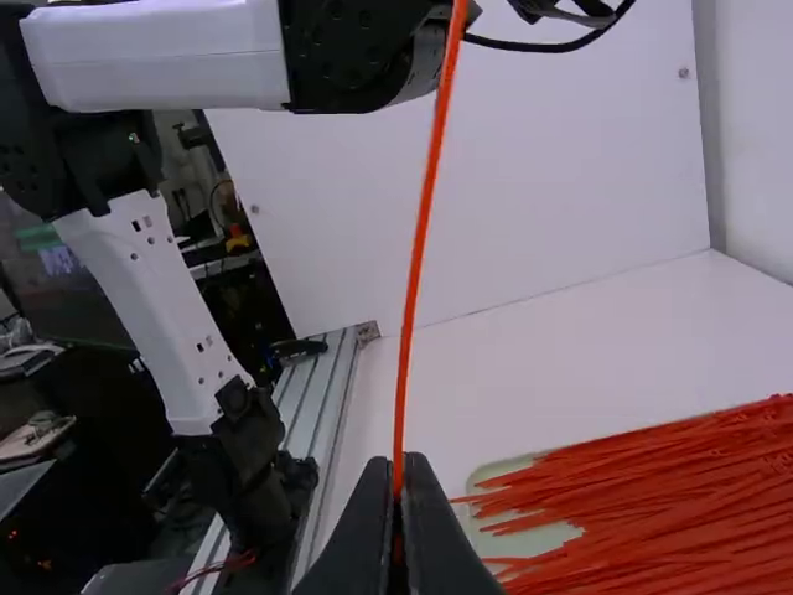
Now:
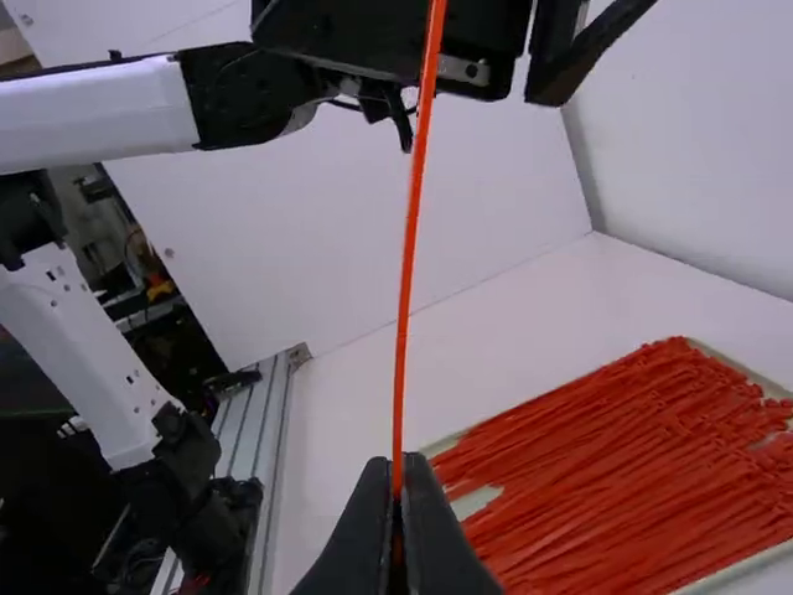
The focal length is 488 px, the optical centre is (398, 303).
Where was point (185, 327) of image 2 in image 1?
[257, 282]
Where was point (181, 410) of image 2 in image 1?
[249, 386]
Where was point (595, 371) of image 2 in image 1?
[708, 413]
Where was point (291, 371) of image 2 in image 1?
[358, 348]
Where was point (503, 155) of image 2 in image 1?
[624, 151]
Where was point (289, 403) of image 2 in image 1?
[352, 381]
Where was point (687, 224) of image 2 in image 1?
out of view
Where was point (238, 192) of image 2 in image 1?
[333, 156]
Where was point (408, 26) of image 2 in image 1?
moved
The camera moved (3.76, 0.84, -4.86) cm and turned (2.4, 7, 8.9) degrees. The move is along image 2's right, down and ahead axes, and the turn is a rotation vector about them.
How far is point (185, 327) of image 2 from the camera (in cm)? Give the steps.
In image 1: (257, 282)
Lens distortion: small
Without the rotation = (257, 282) rotated by (-2.4, -7, -8.9) degrees = (190, 330)
Shift in x = 190 - 185 = 5 px, too small to triangulate
Depth by eye: about 177.6 cm
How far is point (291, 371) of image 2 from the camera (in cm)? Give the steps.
In image 1: (358, 348)
Lens distortion: small
Without the rotation = (358, 348) rotated by (-2.4, -7, -8.9) degrees = (306, 380)
Shift in x = 306 - 291 = 15 px
Pixels from centre = 306 - 398 = -92 px
Depth = (focal length * move right - pixels from centre * move ahead) / shift = (488 * 3.76 - (-92) * (-4.86)) / 15 = (1834.88 - 447.12) / 15 = 1387.76 / 15 = 92.5 cm
